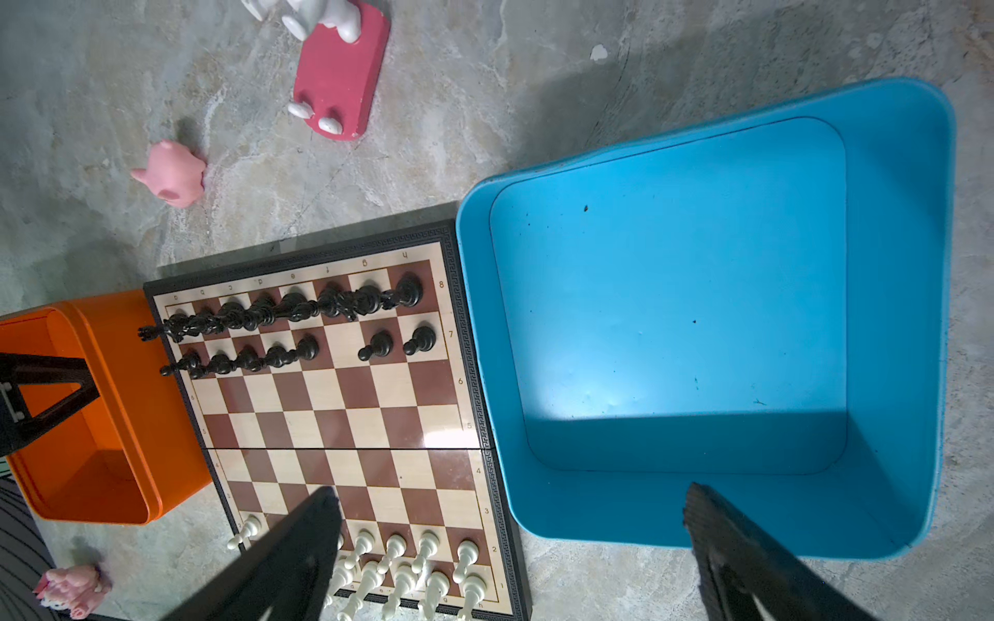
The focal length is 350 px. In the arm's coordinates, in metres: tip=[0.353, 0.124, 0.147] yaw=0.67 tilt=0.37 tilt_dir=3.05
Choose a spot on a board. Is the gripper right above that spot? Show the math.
Board: pixel (378, 428)
Spot straight below the gripper: (565, 343)
Gap right in the image ≈ -0.136 m
Gap up in the image ≈ -0.068 m
Image right, in the arm's axes = (cos(yaw), sin(yaw)) = (cos(0.67), sin(0.67)) = (0.784, 0.621)
Image up, in the arm's axes = (-sin(yaw), cos(yaw)) = (-0.621, 0.784)
Move = gap right · image right + gap up · image up = -0.136 · (0.784, 0.621) + (-0.068) · (-0.621, 0.784) = (-0.064, -0.138) m
Target = tip + move = (0.353, 0.124) + (-0.064, -0.138) = (0.289, -0.014) m
Distance to move = √((-0.064)² + (-0.138)²) = 0.152 m
Lined up (within 0.02 m)? 0.152 ≥ 0.02, so no
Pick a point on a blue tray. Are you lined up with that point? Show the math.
Blue tray: pixel (709, 277)
Spot straight below the gripper: (565, 343)
Gap right in the image ≈ 0.078 m
Gap up in the image ≈ 0.043 m
Image right, in the arm's axes = (cos(yaw), sin(yaw)) = (cos(0.67), sin(0.67)) = (0.784, 0.621)
Image up, in the arm's axes = (-sin(yaw), cos(yaw)) = (-0.621, 0.784)
Move = gap right · image right + gap up · image up = 0.078 · (0.784, 0.621) + 0.043 · (-0.621, 0.784) = (0.034, 0.082) m
Target = tip + move = (0.353, 0.124) + (0.034, 0.082) = (0.387, 0.206) m
Distance to move = √(0.034² + 0.082²) = 0.089 m
Lined up (within 0.02 m)? 0.089 ≥ 0.02, so no
